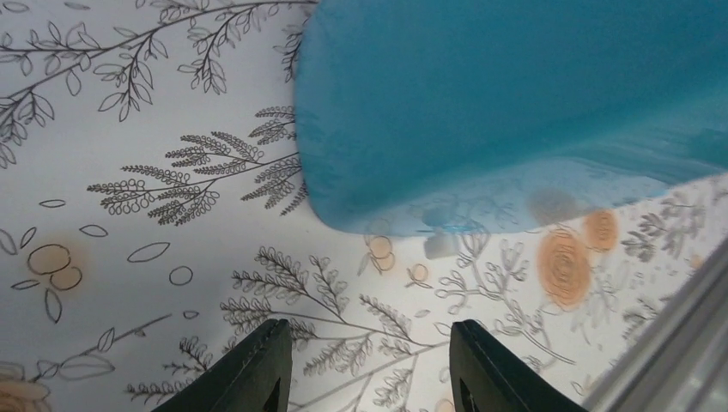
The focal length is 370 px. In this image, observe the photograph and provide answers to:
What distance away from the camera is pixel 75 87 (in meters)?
0.106

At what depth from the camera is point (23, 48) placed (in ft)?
0.333

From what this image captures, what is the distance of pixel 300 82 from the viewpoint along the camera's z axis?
0.433 feet

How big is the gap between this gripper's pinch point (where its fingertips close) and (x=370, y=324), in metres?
0.042

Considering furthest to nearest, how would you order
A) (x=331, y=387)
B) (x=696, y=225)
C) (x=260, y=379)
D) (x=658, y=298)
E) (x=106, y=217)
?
(x=696, y=225)
(x=658, y=298)
(x=331, y=387)
(x=106, y=217)
(x=260, y=379)

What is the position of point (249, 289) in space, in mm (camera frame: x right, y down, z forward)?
(-37, 27, 119)

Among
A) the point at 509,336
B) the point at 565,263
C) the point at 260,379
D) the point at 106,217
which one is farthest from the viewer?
the point at 565,263

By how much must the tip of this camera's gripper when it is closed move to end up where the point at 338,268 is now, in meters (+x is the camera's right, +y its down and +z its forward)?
(-0.011, -0.012, 0.039)

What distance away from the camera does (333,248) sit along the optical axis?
5.28 inches

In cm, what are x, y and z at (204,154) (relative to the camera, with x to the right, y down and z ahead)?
(-5.2, -1.6, 11.9)

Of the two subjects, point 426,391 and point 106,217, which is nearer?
point 106,217

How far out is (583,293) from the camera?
0.192 meters

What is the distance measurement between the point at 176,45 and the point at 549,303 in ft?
0.625

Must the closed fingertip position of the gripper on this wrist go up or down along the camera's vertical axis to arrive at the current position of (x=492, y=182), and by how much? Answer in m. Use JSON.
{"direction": "up", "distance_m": 0.039}

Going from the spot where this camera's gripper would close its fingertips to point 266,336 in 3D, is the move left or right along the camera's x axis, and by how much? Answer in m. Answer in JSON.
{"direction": "left", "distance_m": 0.023}

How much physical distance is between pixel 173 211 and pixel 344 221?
0.174ft

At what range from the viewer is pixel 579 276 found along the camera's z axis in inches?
7.60

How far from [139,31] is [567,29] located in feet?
0.393

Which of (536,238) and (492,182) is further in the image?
(536,238)

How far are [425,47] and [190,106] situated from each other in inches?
3.06

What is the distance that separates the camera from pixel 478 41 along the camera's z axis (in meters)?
0.076

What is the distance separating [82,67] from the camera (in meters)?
0.107

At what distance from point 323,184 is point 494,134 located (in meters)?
0.063

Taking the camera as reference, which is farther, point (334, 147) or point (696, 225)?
point (696, 225)

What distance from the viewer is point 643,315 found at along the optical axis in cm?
21.3

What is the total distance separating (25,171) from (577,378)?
232mm

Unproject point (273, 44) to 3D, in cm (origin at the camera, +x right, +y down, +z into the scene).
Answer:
(-3.3, -5.8, 13.4)
